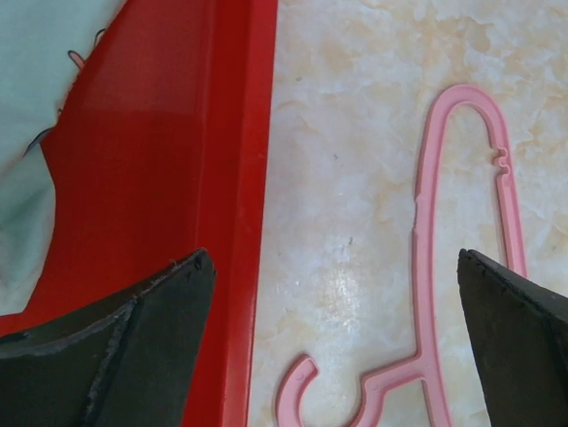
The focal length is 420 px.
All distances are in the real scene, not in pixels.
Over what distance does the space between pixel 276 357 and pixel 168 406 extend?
0.577 ft

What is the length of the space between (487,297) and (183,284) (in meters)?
0.087

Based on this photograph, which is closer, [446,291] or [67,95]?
[67,95]

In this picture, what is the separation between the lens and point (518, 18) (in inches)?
13.63

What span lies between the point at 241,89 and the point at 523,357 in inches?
6.41

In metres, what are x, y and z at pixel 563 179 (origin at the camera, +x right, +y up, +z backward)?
(0.262, 0.032, -0.362)

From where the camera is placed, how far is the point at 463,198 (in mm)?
327

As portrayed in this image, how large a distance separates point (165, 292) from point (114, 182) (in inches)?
6.24

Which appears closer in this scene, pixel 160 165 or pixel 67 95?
pixel 67 95

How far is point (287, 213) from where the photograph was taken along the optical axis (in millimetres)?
284

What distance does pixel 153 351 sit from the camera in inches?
4.12

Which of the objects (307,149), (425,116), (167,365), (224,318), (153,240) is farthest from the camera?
(425,116)

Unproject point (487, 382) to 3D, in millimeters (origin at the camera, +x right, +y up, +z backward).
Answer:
(59, -49, -115)

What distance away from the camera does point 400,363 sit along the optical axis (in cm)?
30.8

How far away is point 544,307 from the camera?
0.284 ft

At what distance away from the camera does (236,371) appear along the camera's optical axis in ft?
0.641

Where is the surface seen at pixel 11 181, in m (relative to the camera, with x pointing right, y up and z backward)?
(-0.137, 0.016, -0.228)

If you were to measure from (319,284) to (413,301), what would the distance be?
0.079 metres

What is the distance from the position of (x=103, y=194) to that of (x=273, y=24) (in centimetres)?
13.3

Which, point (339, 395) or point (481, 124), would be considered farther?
point (481, 124)

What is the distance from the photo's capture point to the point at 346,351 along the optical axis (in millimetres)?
296

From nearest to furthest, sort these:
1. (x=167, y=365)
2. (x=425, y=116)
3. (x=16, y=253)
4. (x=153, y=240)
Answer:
(x=167, y=365), (x=16, y=253), (x=153, y=240), (x=425, y=116)

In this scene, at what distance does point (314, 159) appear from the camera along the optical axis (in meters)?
0.290
